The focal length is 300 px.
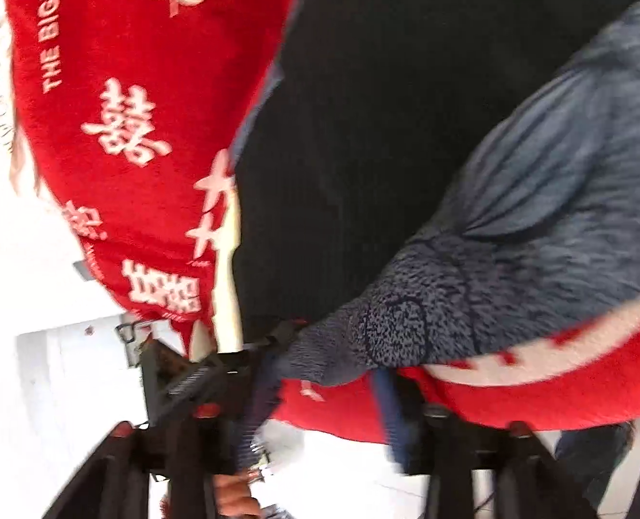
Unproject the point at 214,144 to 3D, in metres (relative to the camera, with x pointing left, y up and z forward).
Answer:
(0.198, 0.220, 0.506)

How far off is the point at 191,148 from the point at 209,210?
19.4 centimetres

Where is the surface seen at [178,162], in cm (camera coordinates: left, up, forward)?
(28.1, 19.8, 52.3)

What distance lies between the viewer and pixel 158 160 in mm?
511

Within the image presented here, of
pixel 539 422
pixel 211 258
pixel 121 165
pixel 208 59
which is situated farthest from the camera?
pixel 211 258

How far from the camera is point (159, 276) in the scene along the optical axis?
964 mm

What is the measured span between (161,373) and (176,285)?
93.8 centimetres

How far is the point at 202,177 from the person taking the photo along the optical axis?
22.55 inches

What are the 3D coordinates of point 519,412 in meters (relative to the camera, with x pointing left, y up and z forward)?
(-0.097, -0.072, 0.104)

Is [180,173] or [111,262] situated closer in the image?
[180,173]

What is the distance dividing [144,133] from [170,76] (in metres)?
0.14

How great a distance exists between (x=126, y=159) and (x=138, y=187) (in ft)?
0.28

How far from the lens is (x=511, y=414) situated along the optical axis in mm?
108

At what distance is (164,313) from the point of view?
4.089 ft

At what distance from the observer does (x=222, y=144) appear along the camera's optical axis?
0.51 metres

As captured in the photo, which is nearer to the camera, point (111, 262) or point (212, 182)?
point (212, 182)

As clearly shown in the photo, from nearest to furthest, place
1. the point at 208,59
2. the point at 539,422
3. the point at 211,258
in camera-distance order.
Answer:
the point at 539,422
the point at 208,59
the point at 211,258

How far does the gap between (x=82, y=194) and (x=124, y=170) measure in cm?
17.4

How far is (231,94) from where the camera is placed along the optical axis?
1.374ft

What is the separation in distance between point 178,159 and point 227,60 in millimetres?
234

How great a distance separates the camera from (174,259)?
0.86 meters

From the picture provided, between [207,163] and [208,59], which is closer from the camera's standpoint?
[208,59]

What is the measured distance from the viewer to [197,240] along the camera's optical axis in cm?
76.7
